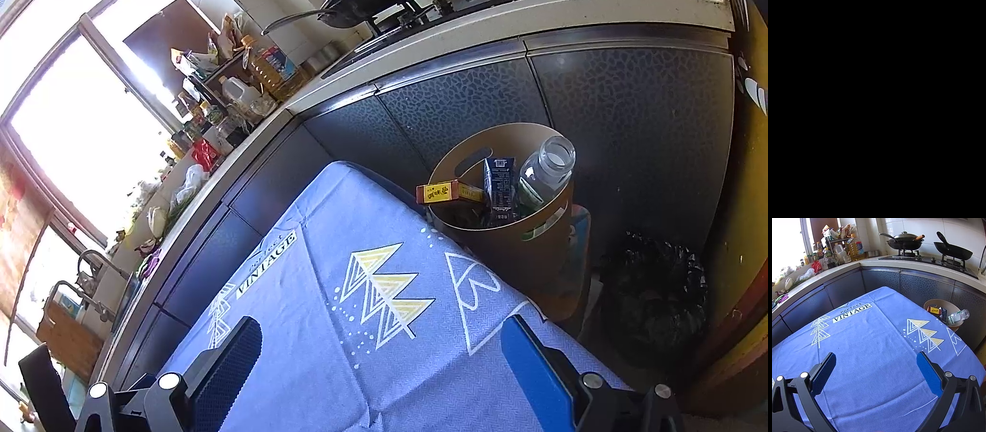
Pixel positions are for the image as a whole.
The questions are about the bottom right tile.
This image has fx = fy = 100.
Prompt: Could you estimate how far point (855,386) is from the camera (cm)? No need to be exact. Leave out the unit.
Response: 21

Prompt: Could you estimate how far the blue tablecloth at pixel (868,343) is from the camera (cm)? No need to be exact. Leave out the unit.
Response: 29

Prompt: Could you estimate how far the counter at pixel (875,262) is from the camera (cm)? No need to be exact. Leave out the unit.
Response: 68

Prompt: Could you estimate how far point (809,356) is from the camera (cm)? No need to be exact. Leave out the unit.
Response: 28

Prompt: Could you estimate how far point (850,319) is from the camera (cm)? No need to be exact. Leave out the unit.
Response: 38

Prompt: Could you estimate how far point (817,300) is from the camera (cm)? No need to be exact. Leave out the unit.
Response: 62

